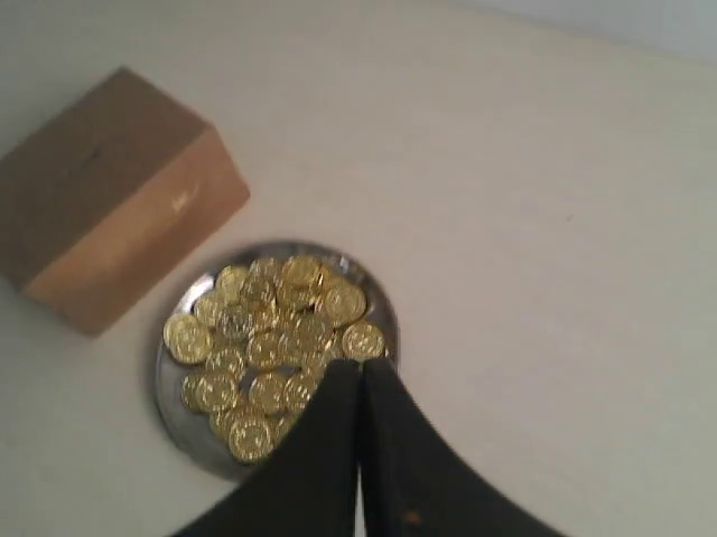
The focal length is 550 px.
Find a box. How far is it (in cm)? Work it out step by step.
Location: (128, 179)
Endpoints: (43, 129), (170, 269)
Apparent span = sqrt((170 - 43)^2 + (269 - 129)^2) = 189 px
True span: about 16.2 cm
Distance from the camera = focal length * true span / apparent span = 550 * 16.2 / 189 = 47.1 cm
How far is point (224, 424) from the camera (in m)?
0.431
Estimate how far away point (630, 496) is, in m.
0.370
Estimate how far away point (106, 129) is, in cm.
47.7
